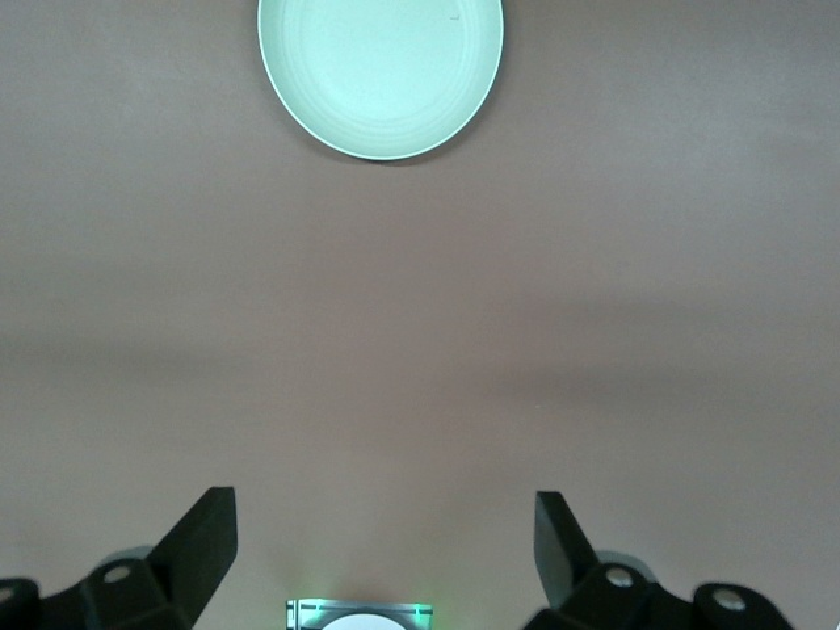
Gripper-to-plate located at (383, 78) alignment offset, please. Give it in metres.
Answer: 0.024 metres left, 0.253 metres up.
What's the depth of the plate located at (383, 78) in this frame in metres?
Answer: Roughly 0.495 metres.
